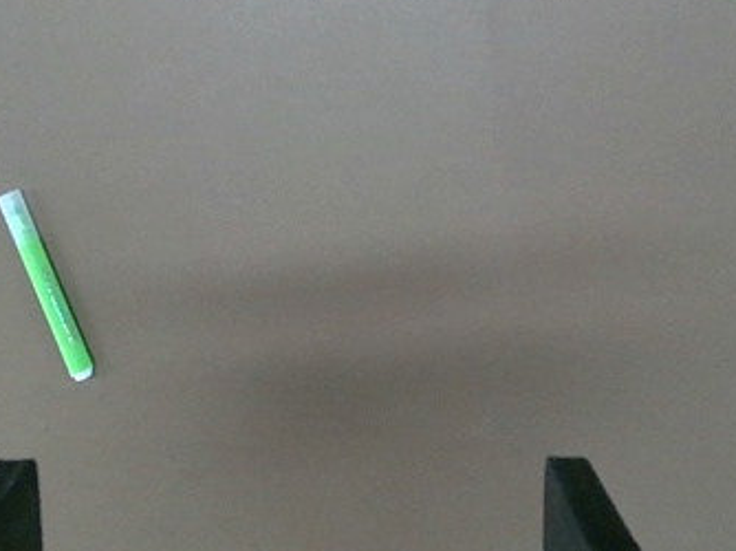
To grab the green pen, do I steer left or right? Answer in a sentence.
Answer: The green pen lies to the gripper's left.
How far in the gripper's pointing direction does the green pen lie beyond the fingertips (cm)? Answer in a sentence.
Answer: Depth-wise, along the approach, the green pen lies in front of the fingers by 39.2 cm.
